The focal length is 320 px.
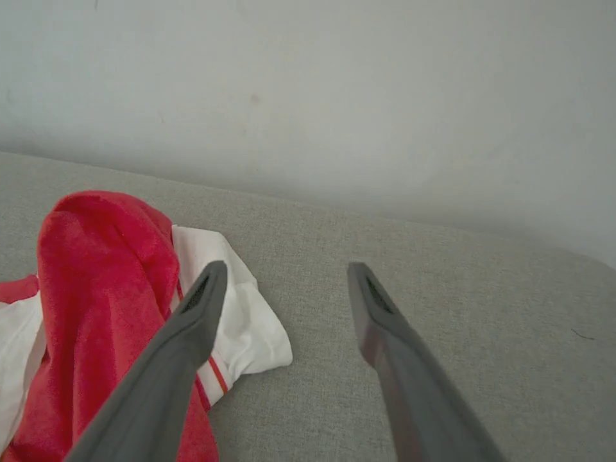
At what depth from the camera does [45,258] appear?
0.616 ft

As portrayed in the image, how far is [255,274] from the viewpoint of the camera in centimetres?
26.2

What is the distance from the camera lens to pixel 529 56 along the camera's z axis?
0.848ft

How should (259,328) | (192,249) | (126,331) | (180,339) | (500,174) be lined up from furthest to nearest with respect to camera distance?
(500,174), (192,249), (259,328), (126,331), (180,339)

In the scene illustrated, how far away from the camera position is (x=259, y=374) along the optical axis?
216mm

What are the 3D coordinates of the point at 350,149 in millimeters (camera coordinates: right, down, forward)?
(48, -96, 374)

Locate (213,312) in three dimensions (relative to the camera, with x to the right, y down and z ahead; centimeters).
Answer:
(-2.7, 2.3, 8.8)

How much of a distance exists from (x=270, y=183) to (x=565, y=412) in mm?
383

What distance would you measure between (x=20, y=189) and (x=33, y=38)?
0.552ft

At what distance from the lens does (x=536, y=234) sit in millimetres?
447

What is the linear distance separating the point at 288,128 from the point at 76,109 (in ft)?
0.932

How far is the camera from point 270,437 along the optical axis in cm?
19.6

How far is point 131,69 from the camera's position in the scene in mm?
326

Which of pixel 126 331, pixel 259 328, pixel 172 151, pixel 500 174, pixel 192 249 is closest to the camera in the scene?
pixel 126 331

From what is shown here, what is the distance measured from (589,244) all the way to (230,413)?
0.506 m

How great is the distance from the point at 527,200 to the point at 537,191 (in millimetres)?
18

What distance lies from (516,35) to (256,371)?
12.46 inches

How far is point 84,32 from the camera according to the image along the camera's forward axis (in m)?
0.296

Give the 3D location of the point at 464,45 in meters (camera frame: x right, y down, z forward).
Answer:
(0.127, -0.150, 0.260)

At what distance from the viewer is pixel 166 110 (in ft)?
1.207

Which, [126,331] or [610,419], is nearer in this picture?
[126,331]

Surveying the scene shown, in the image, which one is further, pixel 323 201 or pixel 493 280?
pixel 323 201

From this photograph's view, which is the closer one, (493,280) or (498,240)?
(493,280)
